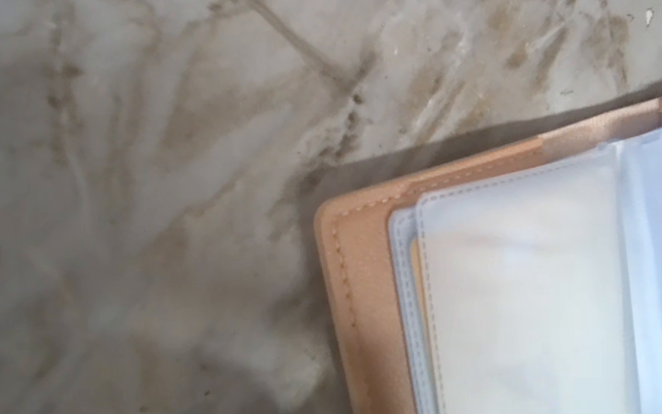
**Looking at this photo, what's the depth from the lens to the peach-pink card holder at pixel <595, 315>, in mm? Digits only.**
123

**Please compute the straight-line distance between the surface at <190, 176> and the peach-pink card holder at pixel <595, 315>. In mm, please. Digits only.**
102

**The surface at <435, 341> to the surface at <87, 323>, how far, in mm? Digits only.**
68

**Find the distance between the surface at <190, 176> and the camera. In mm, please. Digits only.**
95

